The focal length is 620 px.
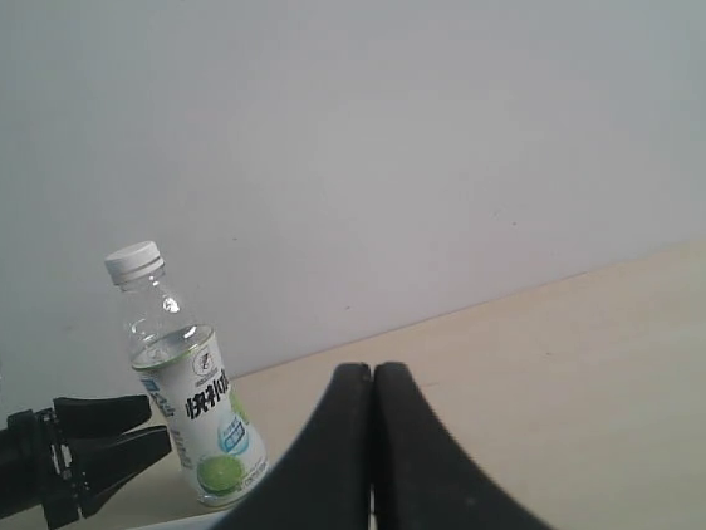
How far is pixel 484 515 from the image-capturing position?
7.0cm

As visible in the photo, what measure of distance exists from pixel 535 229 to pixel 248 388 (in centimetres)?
36.5

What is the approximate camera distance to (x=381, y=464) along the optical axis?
0.10 m

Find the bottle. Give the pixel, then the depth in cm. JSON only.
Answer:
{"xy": [192, 400], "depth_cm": 47.8}

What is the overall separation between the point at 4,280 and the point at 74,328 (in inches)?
3.53

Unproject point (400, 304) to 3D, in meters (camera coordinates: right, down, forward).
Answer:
(0.054, 0.045, 0.707)

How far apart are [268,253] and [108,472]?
303 millimetres

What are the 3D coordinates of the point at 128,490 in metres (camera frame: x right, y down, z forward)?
(-0.207, 0.208, 0.592)

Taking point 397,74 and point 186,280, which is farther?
point 186,280

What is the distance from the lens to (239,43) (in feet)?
1.96

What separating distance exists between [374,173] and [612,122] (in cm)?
24.7

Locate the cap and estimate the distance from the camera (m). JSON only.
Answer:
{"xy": [133, 263], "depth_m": 0.448}

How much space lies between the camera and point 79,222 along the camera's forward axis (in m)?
0.67

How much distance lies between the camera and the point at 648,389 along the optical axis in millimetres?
473

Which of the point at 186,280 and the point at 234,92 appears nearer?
the point at 234,92

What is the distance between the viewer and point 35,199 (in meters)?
0.66

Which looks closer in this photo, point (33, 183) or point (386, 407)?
point (386, 407)

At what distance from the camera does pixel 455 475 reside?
0.260 feet

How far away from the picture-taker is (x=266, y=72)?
0.61 m
